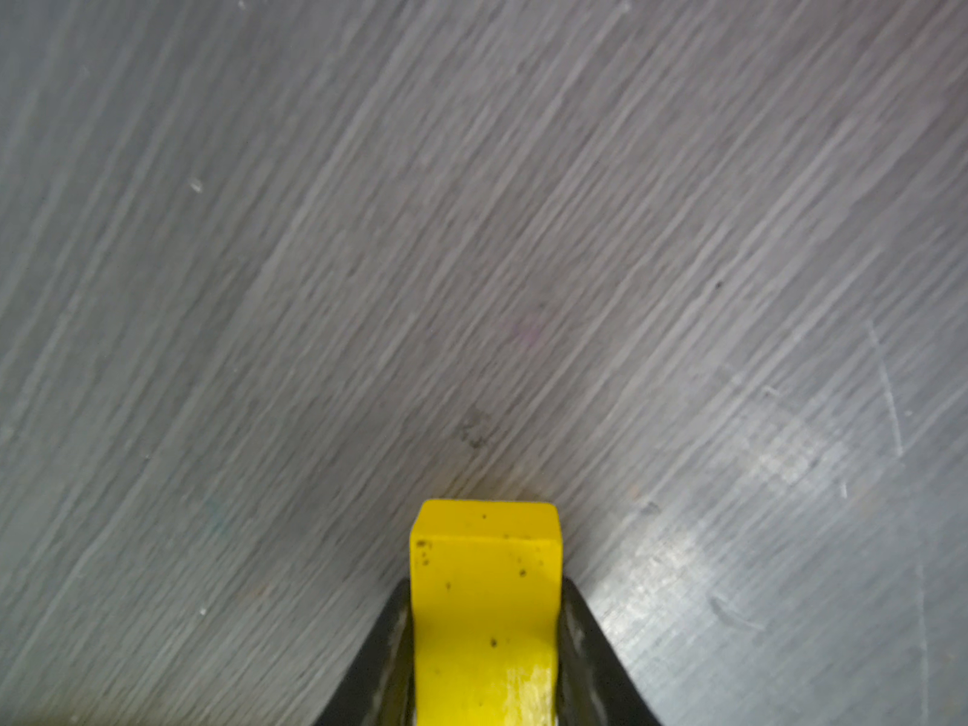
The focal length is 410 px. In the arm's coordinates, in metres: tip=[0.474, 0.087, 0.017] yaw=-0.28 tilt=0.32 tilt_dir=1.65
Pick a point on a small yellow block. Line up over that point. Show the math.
Small yellow block: at (484, 567)
Spot straight below the gripper: (498, 597)
Error right in the picture ≈ -0.002 m
Error up in the picture ≈ 0.017 m
Picture right, in the arm's axes = (cos(yaw), sin(yaw)) = (cos(-0.28), sin(-0.28)) = (0.961, -0.276)
Picture up, in the arm's axes = (-sin(yaw), cos(yaw)) = (0.276, 0.961)
Move = error right * picture right + error up * picture up = -0.002 * (0.961, -0.276) + 0.017 * (0.276, 0.961) = (0.003, 0.017) m
Goal = tip + move = (0.474, 0.087) + (0.003, 0.017) = (0.477, 0.104) m
Distance to move = sqrt(0.003^2 + 0.017^2) = 0.017 m
Lined up to begin with (within 0.02 m)? 0.017 < 0.02, so yes
